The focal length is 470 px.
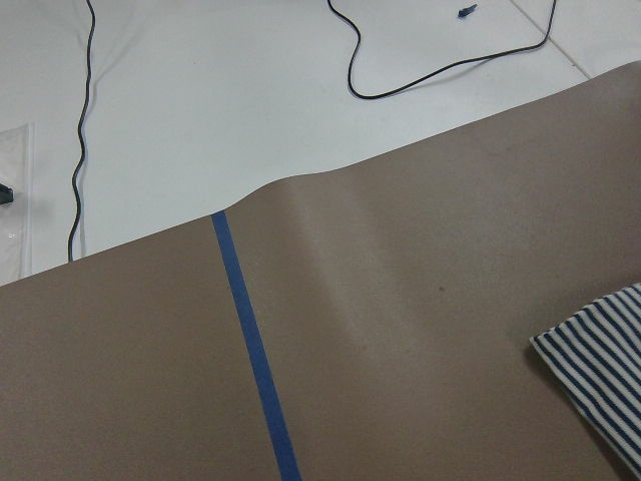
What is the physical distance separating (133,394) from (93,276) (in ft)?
0.307

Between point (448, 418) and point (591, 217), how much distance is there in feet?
0.535

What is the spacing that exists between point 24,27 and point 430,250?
2.328ft

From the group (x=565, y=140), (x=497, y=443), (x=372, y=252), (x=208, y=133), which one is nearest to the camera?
(x=497, y=443)

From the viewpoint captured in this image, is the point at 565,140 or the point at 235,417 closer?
the point at 235,417

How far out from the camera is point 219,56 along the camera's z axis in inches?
23.49

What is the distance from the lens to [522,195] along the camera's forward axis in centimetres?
31.8

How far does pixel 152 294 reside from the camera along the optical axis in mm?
312

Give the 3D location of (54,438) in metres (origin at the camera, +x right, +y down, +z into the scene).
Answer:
(-0.156, 0.114, 0.271)

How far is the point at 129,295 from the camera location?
313 millimetres

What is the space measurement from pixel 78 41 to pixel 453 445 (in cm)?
69.3

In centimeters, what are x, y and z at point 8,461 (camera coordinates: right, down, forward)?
(-18.1, 12.6, 26.7)

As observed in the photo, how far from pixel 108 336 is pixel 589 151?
0.351m

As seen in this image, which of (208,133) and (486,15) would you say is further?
(486,15)

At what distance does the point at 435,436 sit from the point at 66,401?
0.713 ft

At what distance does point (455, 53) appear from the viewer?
1.807 feet

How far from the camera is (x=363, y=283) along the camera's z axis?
11.74 inches

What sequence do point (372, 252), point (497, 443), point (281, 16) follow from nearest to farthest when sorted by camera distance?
point (497, 443)
point (372, 252)
point (281, 16)

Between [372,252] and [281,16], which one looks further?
[281,16]

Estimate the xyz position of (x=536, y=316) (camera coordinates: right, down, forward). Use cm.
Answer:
(12.7, 4.3, 27.5)

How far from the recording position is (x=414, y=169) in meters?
0.339

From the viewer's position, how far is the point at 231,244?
32.4cm

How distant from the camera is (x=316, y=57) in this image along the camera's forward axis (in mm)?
575
